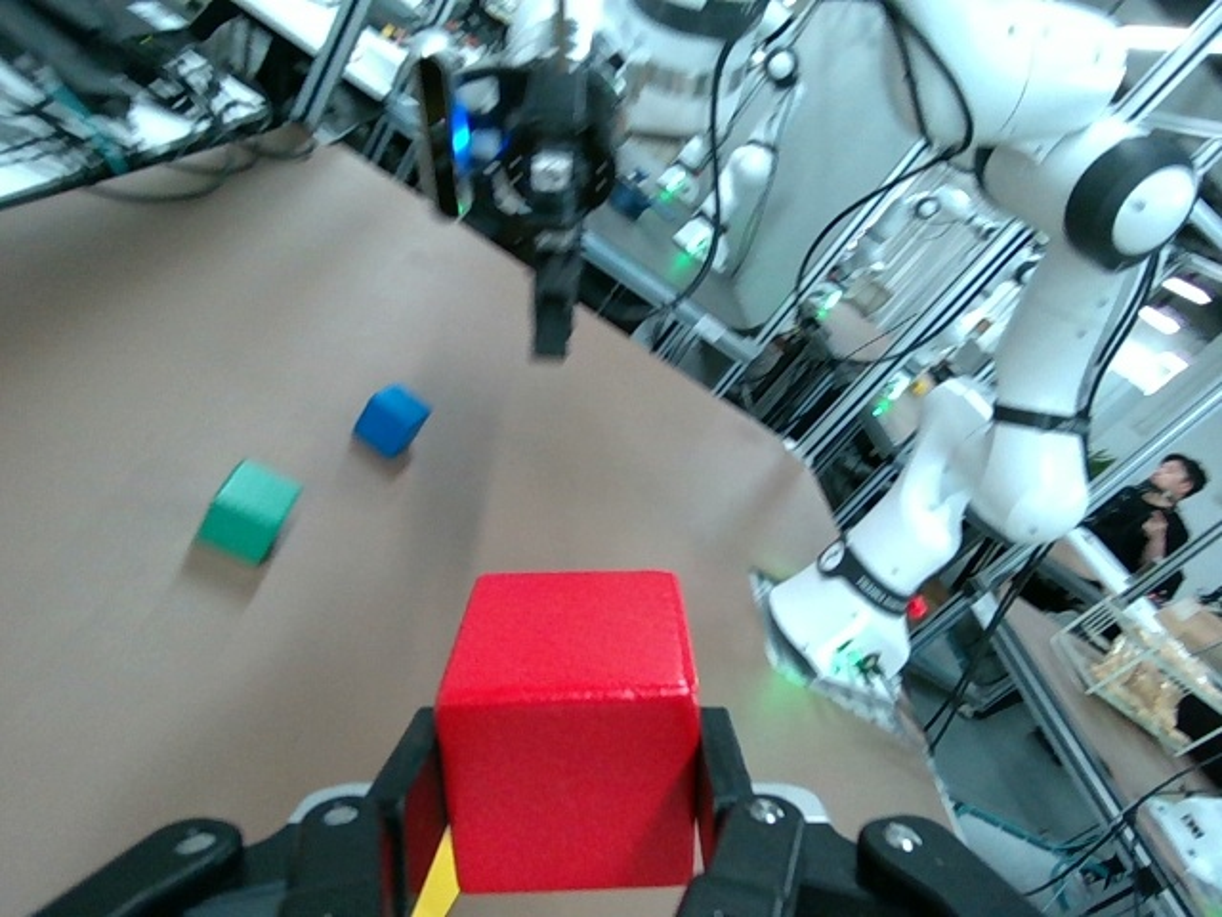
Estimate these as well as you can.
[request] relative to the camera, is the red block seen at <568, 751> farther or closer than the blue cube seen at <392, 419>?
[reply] closer
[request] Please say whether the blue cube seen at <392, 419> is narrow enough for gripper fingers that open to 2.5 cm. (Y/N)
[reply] N
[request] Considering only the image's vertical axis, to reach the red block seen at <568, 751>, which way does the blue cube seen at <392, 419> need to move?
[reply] down
